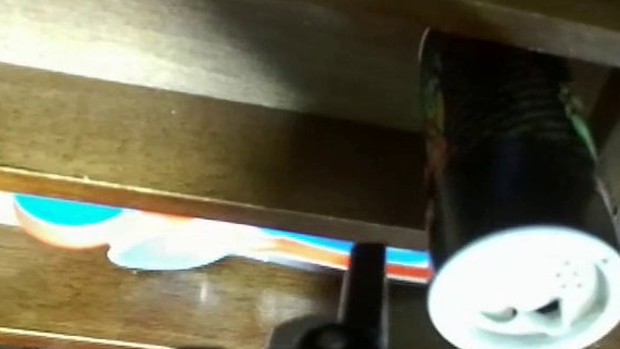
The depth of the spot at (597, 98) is 23.0 cm.
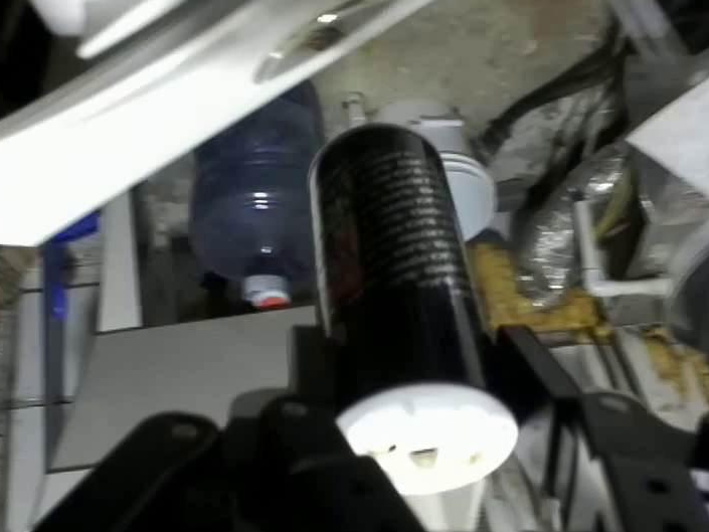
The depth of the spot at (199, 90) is 38.3 cm.
